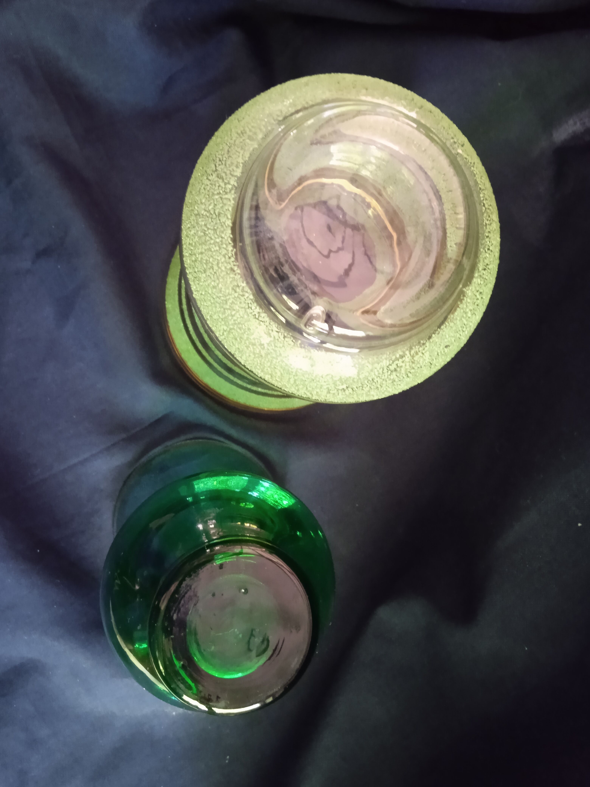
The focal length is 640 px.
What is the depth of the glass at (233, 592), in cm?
24.6
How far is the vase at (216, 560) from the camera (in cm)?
24.6
